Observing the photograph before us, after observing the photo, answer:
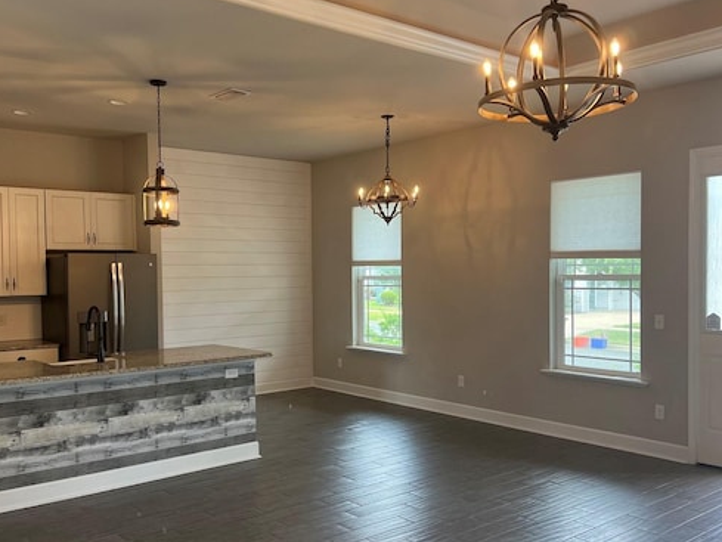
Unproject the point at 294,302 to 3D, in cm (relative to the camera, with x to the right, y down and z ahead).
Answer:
(-89, 42, 899)

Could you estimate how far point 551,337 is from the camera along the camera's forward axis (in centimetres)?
647

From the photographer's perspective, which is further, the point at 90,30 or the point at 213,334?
the point at 213,334

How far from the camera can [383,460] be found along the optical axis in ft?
18.3

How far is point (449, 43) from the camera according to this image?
4764mm

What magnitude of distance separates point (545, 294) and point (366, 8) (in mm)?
3346

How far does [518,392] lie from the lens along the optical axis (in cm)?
671

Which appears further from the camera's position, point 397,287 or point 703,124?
point 397,287

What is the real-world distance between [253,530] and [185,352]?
1.87m

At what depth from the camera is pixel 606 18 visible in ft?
15.9

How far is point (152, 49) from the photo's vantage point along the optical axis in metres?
4.41

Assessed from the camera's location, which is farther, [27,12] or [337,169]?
[337,169]

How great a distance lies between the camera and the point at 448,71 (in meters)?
5.13

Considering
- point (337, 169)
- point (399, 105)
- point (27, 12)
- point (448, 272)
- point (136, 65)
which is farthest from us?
point (337, 169)

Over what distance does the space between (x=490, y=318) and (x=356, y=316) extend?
2.15m

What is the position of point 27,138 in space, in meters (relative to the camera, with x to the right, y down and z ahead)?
(-3.42, -1.36, 6.78)

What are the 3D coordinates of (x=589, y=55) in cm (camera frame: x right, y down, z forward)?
(171, -162, 524)

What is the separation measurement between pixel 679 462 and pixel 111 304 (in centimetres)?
521

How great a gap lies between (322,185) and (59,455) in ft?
17.3

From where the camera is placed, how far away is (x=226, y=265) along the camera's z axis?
8214 mm

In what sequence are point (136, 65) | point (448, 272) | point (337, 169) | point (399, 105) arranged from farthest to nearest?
point (337, 169)
point (448, 272)
point (399, 105)
point (136, 65)

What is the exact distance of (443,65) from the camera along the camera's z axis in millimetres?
4983

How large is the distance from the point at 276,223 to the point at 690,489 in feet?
18.5
